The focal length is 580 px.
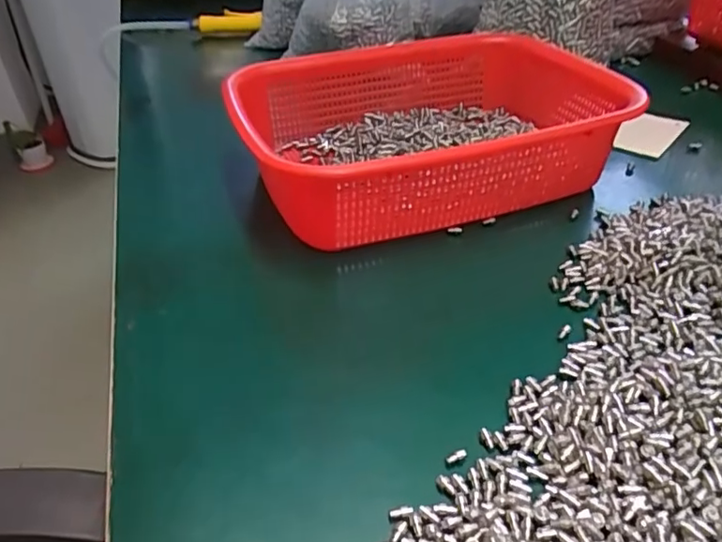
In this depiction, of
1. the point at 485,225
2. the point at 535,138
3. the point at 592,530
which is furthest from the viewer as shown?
the point at 485,225

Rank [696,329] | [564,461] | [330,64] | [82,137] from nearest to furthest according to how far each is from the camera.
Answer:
[564,461] → [696,329] → [330,64] → [82,137]

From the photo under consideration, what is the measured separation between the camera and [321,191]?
347 millimetres

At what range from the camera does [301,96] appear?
506 millimetres

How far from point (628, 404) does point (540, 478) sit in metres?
0.061

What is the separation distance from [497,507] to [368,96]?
0.384m

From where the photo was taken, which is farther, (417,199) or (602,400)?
(417,199)

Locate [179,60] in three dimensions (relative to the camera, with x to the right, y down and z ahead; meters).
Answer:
(-0.287, -0.334, 0.921)

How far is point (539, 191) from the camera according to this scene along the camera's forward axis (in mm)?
415

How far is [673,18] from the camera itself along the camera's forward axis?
0.668 metres

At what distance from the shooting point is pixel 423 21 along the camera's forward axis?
0.641m

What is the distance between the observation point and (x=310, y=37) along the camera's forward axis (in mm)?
644

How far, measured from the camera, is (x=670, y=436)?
10.32 inches

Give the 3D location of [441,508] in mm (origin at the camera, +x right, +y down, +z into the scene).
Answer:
(33, 99, 241)

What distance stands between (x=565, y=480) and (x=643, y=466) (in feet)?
0.108

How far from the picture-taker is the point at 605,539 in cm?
22.6

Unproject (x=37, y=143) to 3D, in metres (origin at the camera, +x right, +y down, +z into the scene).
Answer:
(-1.359, -0.533, 2.437)

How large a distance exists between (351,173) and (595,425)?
18.4cm

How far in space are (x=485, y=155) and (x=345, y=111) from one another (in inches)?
8.08

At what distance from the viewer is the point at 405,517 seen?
23.9 cm

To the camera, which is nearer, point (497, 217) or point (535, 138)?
point (535, 138)

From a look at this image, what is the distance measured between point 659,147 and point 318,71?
30.0 centimetres
